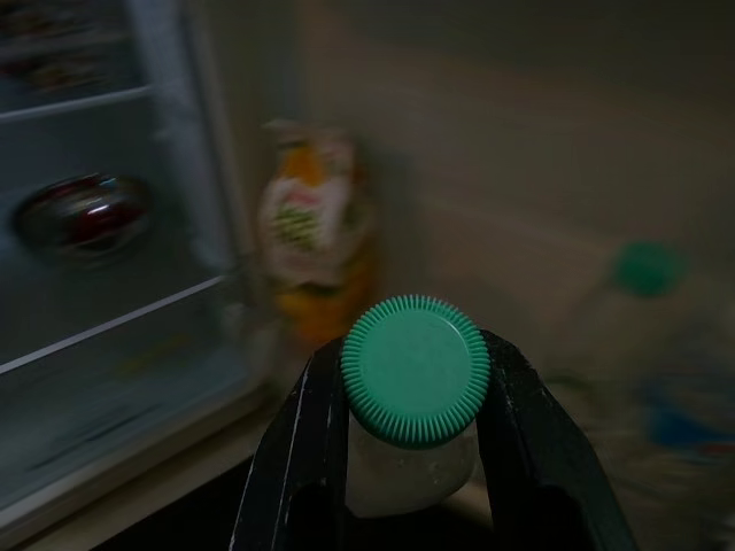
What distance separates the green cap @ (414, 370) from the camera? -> approx. 8.6 cm
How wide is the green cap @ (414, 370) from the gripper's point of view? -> approx. 2.8 cm
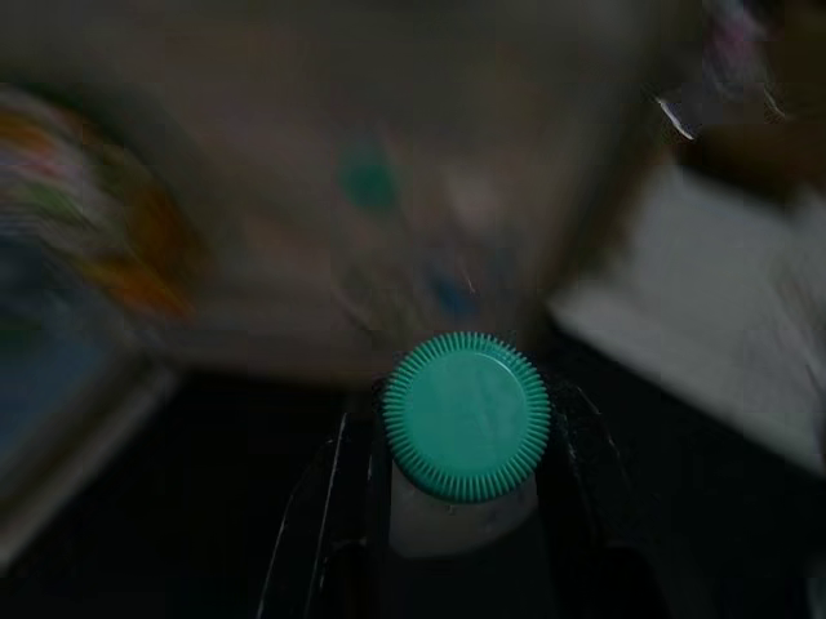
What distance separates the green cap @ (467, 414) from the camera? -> approx. 8.6 cm
